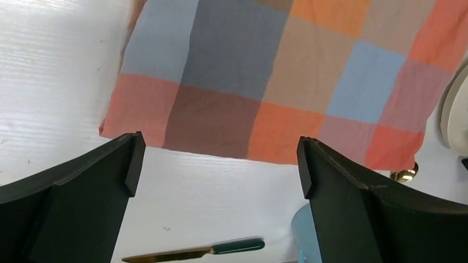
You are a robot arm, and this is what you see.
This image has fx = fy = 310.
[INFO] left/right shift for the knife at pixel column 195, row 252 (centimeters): left by 4
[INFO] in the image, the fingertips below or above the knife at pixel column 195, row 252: above
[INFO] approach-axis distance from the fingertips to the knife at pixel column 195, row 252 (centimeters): 3
